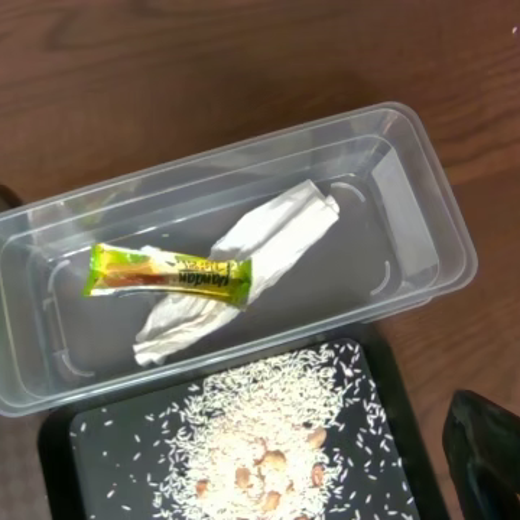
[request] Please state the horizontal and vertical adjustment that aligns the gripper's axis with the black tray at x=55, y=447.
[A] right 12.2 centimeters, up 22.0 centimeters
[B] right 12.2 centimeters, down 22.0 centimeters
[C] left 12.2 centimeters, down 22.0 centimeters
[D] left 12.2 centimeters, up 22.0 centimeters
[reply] C
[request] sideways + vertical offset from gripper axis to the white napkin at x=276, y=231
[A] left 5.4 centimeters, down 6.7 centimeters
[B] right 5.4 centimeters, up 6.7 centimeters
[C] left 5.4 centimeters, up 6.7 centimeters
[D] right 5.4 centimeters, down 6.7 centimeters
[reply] D
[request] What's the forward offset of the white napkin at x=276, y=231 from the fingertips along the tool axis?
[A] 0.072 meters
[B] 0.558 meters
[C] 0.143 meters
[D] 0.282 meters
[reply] D
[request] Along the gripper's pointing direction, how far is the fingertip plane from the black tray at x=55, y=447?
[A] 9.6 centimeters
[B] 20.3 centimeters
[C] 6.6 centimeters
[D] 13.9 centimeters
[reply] B
